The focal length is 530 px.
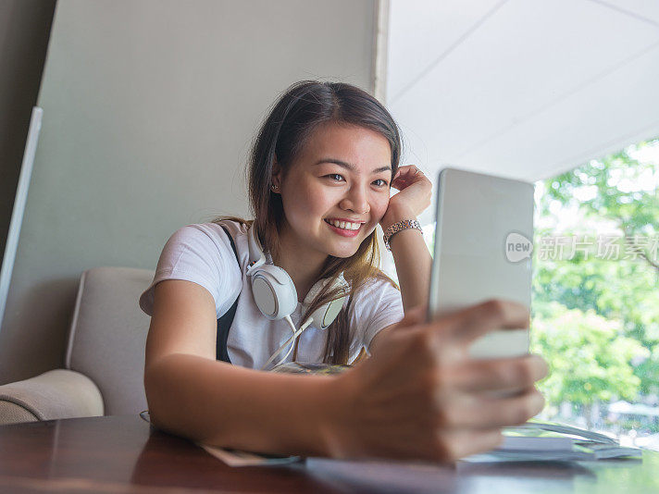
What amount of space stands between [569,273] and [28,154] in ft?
9.36

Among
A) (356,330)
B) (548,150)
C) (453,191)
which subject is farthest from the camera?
(548,150)

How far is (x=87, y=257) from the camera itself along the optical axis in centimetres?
153

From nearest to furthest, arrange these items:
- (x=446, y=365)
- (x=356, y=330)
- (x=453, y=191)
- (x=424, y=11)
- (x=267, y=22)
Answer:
(x=446, y=365) < (x=453, y=191) < (x=356, y=330) < (x=267, y=22) < (x=424, y=11)

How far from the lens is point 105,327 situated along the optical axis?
1.40 metres

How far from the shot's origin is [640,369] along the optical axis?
2977 millimetres

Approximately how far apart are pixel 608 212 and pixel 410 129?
1.27m

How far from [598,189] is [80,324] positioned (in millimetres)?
2890

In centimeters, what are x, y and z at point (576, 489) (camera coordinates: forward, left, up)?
(43, -20, -20)

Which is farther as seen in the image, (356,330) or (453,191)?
(356,330)

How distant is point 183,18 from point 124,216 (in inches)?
26.6

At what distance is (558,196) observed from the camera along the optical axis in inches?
133

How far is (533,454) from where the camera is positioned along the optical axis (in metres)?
0.55

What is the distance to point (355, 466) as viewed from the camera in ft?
1.52

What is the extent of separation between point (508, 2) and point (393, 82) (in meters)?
0.89

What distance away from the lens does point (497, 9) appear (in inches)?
101

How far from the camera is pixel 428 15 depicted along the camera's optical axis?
272cm

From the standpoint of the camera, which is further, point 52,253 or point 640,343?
point 640,343

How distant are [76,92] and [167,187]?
369 millimetres

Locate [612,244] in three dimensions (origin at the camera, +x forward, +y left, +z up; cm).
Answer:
(293, -157, 1)

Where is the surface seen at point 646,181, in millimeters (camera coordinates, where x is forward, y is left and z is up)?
(2896, -1738, 358)

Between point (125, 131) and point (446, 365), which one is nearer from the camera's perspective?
point (446, 365)

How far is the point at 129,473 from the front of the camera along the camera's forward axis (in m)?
0.40
